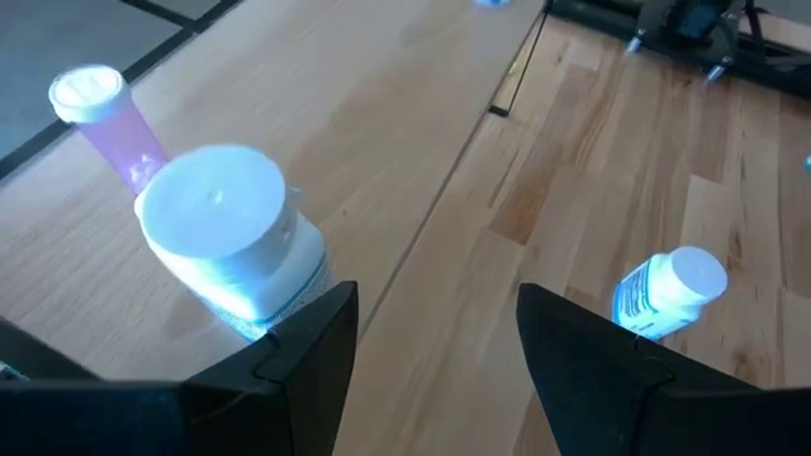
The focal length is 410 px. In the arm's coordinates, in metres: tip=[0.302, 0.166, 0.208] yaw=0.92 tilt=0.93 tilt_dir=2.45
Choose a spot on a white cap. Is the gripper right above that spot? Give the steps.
White cap: at (89, 90)
Going straight down, the gripper lands at: (406, 427)
Error right in the image ~ -0.137 m
Error up in the image ~ 0.091 m
Image right, in the arm's axes = (cos(yaw), sin(yaw)) = (cos(0.92), sin(0.92)) = (0.606, 0.796)
Image up, in the arm's axes = (-sin(yaw), cos(yaw)) = (-0.796, 0.606)
Move = error right * image right + error up * image up = -0.137 * (0.606, 0.796) + 0.091 * (-0.796, 0.606) = (-0.155, -0.054) m
Goal = tip + move = (0.302, 0.166) + (-0.155, -0.054) = (0.147, 0.112) m
Length of the move = sqrt((-0.155)**2 + (-0.054)**2) = 0.164 m
Lined up (within 0.02 m)? 0.164 >= 0.02, so no
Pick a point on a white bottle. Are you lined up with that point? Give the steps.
White bottle: at (677, 283)
Going straight down, the gripper lands at: (406, 427)
Error right in the image ~ 0.180 m
Error up in the image ~ 0.079 m
Image right, in the arm's axes = (cos(yaw), sin(yaw)) = (cos(0.92), sin(0.92)) = (0.606, 0.796)
Image up, in the arm's axes = (-sin(yaw), cos(yaw)) = (-0.796, 0.606)
Move = error right * image right + error up * image up = 0.180 * (0.606, 0.796) + 0.079 * (-0.796, 0.606) = (0.046, 0.191) m
Goal = tip + move = (0.302, 0.166) + (0.046, 0.191) = (0.348, 0.357) m
Length of the move = sqrt(0.046**2 + 0.191**2) = 0.196 m
Lined up (within 0.02 m)? 0.196 >= 0.02, so no
